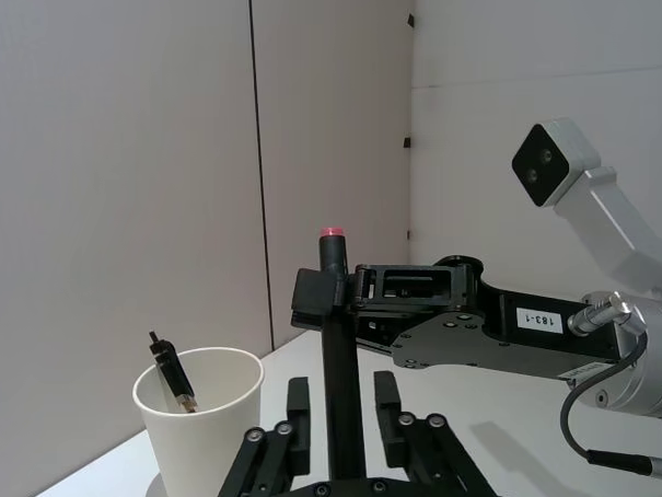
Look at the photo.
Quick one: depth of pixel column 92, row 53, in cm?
33.4
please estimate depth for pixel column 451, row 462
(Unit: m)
0.133
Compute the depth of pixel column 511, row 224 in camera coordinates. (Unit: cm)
72.7
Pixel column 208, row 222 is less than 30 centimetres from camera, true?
No.
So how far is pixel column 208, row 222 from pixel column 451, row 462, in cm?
37.3
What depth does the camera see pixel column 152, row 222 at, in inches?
15.7
